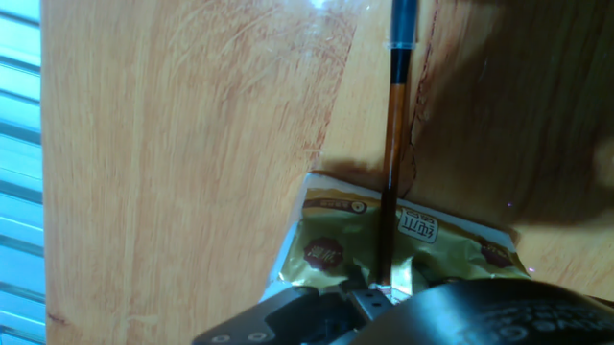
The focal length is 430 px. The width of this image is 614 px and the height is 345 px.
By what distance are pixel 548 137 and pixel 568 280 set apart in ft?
0.31

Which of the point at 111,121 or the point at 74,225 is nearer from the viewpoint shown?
the point at 111,121

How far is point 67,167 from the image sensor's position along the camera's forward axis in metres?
0.27

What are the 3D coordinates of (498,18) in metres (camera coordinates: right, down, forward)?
(0.088, -0.074, 0.208)

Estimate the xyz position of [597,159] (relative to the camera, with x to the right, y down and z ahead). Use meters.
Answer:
(0.150, -0.008, 0.230)

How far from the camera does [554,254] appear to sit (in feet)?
0.84

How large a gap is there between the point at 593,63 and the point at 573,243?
0.10 m

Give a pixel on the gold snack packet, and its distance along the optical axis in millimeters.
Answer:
[361, 234], 209 millimeters

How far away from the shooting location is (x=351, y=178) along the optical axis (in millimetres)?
252

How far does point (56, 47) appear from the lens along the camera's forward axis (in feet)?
0.79

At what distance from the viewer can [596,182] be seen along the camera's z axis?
235mm

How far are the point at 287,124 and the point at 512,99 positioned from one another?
11.8cm

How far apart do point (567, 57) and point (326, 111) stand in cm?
12.1

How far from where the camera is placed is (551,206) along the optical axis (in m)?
0.24

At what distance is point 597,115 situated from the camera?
221mm

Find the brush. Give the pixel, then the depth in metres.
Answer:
(393,144), 0.233 metres

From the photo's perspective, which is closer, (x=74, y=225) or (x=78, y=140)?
(x=78, y=140)

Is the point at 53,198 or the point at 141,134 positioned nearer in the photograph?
the point at 141,134

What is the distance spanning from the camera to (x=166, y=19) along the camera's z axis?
0.23 metres
